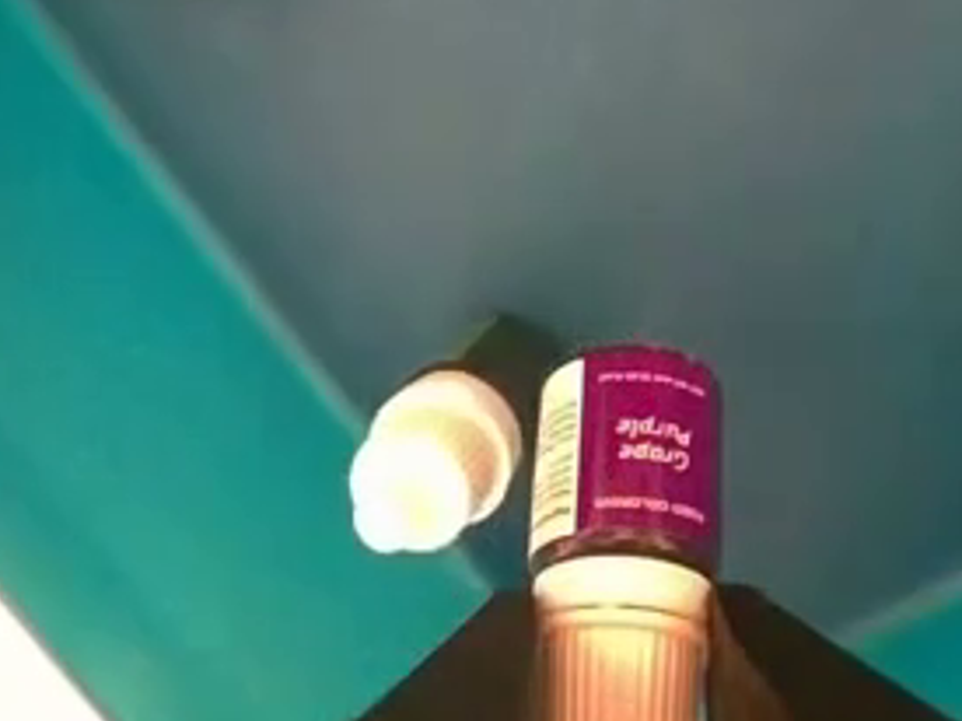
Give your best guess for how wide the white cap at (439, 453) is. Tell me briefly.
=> About 1.6 cm.
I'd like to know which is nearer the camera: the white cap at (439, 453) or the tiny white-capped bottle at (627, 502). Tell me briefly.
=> Looks like the tiny white-capped bottle.
